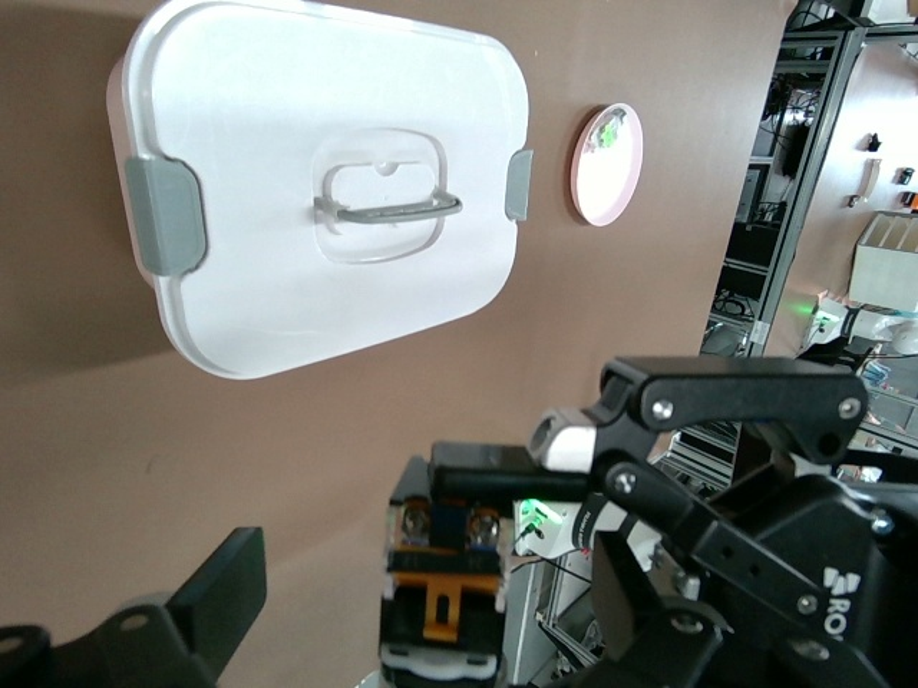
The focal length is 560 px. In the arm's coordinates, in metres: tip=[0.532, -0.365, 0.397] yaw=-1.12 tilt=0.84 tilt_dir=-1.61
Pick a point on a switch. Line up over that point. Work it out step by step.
Switch: pixel (445, 588)
Where the gripper would land: (428, 560)
Gap right in the image ≈ -0.002 m
Gap up in the image ≈ -0.002 m
Image right, in the arm's axes = (cos(yaw), sin(yaw)) = (cos(-1.12), sin(-1.12)) = (0.436, -0.900)
Image up, in the arm's axes = (-sin(yaw), cos(yaw)) = (0.900, 0.436)
Move = gap right * image right + gap up * image up = -0.002 * (0.436, -0.900) + (-0.002) * (0.900, 0.436) = (-0.003, 0.001) m
Goal = tip + move = (0.532, -0.365) + (-0.003, 0.001) = (0.529, -0.364) m
Distance to move = sqrt((-0.003)^2 + 0.001^2) = 0.003 m
Lined up to begin with (within 0.02 m)? 0.003 < 0.02, so yes
